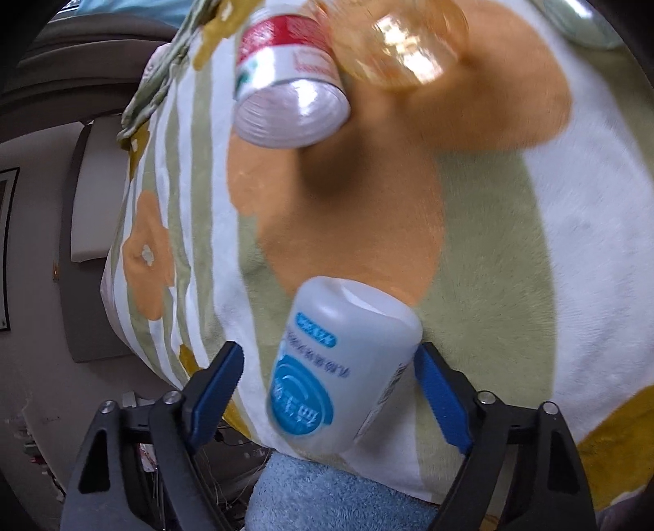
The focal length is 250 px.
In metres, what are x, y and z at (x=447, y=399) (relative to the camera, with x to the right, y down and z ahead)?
(0.043, 0.043, 0.074)

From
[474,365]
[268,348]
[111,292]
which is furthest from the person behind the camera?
[111,292]

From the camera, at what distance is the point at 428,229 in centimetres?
10.0

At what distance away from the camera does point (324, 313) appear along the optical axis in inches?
3.55

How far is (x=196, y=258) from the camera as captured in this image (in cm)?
30.2

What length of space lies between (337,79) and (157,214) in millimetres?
490

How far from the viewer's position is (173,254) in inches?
15.51

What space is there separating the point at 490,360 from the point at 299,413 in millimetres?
84

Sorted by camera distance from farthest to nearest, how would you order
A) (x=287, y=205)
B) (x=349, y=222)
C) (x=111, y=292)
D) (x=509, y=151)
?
(x=111, y=292)
(x=287, y=205)
(x=349, y=222)
(x=509, y=151)

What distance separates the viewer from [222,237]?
0.241 meters

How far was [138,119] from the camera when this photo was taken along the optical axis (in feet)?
1.528

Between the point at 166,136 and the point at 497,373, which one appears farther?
the point at 166,136

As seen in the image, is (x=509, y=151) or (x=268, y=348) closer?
(x=509, y=151)

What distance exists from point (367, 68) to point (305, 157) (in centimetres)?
7.2

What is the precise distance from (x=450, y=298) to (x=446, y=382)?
0.117ft

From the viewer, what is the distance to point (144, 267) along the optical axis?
0.471m

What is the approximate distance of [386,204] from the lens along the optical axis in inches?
4.46

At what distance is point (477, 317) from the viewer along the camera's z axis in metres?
0.089

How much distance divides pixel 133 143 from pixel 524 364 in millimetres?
933

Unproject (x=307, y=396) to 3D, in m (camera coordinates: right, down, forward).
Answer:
(-0.008, 0.048, 0.095)

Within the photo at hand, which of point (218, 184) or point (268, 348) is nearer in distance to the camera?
point (268, 348)

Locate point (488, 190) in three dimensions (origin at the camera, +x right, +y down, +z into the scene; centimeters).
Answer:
(6.3, -3.5, 7.9)

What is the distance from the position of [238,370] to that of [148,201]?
53.6 centimetres
